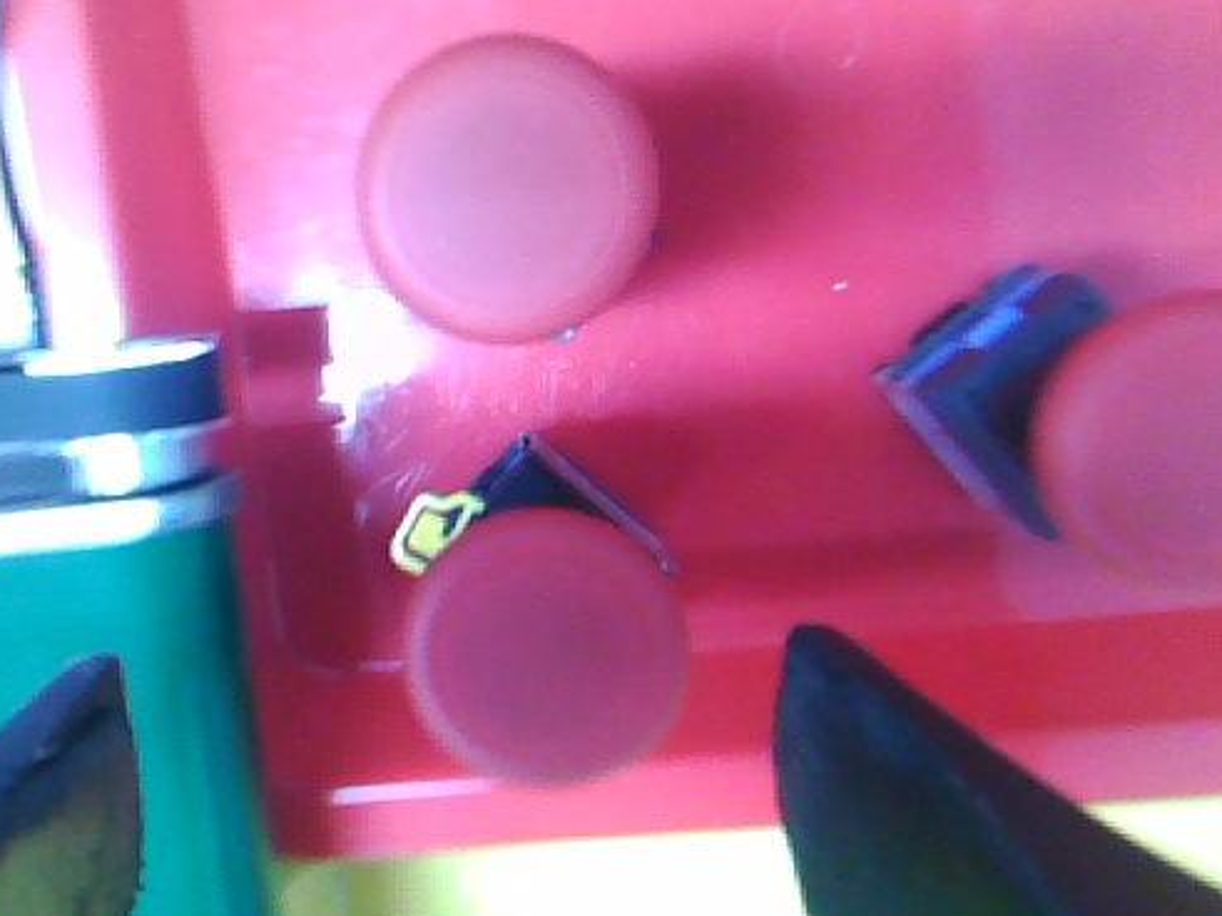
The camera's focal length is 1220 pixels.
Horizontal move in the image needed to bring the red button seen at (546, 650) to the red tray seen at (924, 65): right.
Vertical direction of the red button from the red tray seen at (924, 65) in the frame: down
